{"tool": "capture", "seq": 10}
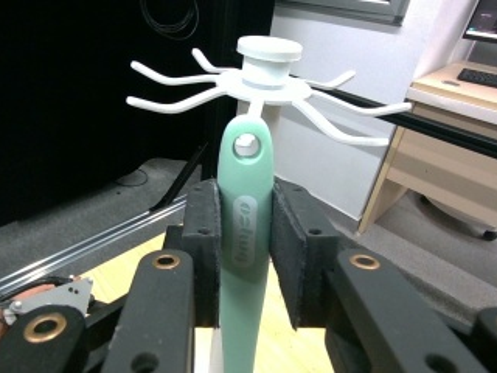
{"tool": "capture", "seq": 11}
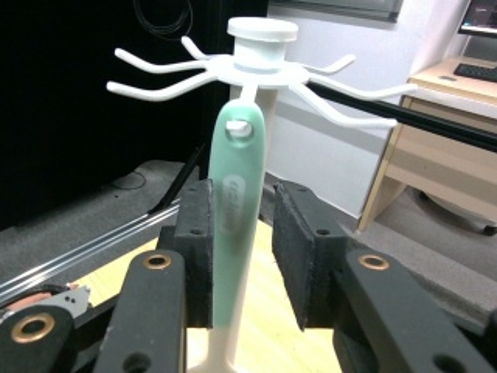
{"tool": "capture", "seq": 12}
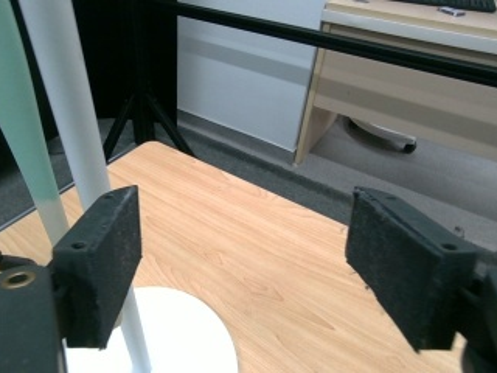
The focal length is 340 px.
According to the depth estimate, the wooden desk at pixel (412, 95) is 1.31 m from the camera.
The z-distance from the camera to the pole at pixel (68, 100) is 0.14 m.
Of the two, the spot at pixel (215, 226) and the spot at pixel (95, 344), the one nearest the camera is the spot at pixel (95, 344).
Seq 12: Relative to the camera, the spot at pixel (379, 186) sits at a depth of 1.65 m.
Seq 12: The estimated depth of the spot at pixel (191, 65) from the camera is 1.67 m.
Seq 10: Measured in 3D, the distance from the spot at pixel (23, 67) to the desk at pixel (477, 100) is 1.52 m.
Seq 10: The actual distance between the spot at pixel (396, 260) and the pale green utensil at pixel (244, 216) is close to 1.63 m.
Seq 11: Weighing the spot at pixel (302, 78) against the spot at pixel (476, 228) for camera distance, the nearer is the spot at pixel (302, 78).
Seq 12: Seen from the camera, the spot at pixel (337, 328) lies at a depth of 0.44 m.
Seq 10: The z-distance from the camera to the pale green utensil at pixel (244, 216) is 0.10 m.
